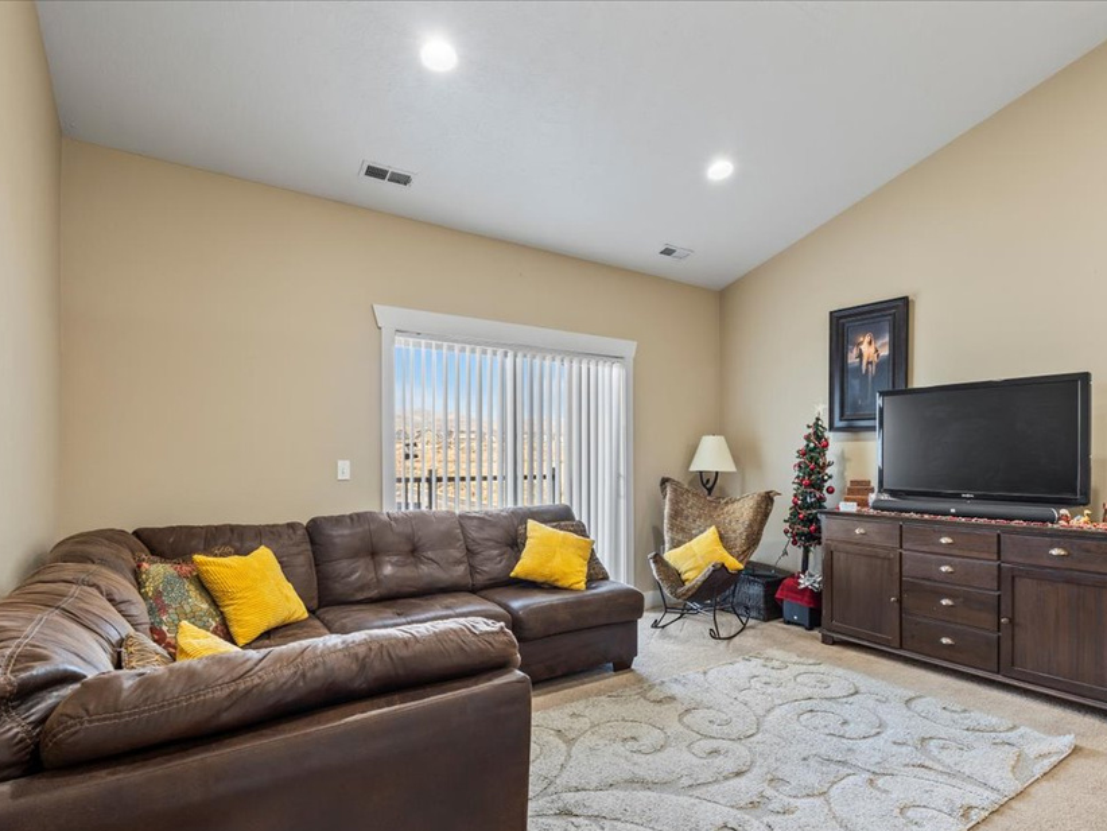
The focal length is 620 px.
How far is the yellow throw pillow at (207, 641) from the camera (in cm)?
188.2
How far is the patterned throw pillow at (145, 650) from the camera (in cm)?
146.4
